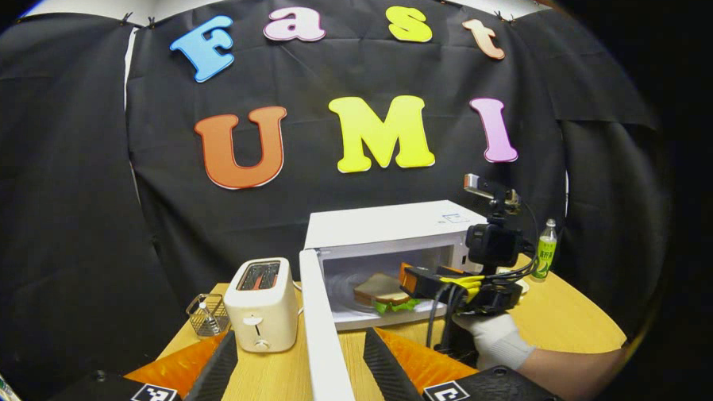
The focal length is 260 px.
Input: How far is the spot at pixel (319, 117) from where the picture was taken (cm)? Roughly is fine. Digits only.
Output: 83
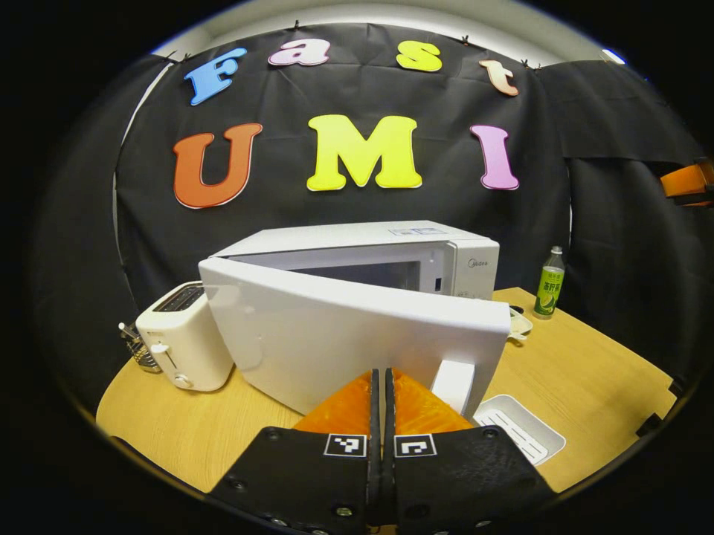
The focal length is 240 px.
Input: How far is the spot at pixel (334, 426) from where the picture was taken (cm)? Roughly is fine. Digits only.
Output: 8
